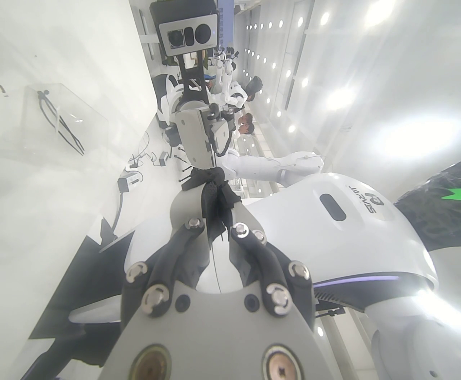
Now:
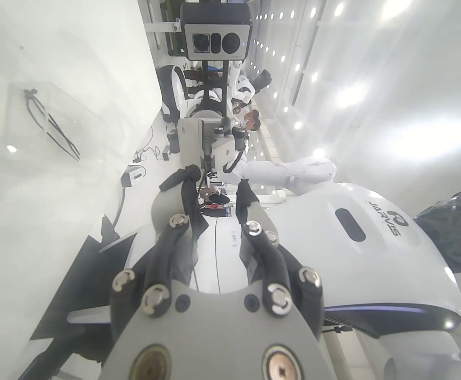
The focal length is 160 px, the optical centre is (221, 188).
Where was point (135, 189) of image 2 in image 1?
[133, 194]
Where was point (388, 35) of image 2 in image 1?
[371, 41]
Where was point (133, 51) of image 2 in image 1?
[130, 59]
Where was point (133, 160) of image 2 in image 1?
[130, 166]
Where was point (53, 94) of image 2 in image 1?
[61, 96]
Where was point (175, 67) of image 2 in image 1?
[169, 76]
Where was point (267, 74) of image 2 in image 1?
[258, 79]
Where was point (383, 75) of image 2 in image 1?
[369, 79]
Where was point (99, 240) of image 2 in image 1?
[98, 242]
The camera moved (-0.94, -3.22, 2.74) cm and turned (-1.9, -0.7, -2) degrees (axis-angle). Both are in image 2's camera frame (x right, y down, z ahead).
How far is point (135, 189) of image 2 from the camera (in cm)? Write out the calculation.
Same point in image 1: (133, 194)
Lens distortion: small
Without the rotation = (133, 194) rotated by (1.9, 0.7, 2) degrees = (135, 186)
Parallax in y = 186 − 189 = -3 px, too small to triangulate
Estimated depth ≈ 169.3 cm
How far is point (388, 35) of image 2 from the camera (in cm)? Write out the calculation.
Same point in image 1: (371, 41)
Lens distortion: small
Without the rotation = (371, 41) rotated by (1.9, 0.7, 2) degrees = (385, 35)
Parallax in x = 385 − 388 = -3 px, too small to triangulate
Estimated depth ≈ 296.4 cm
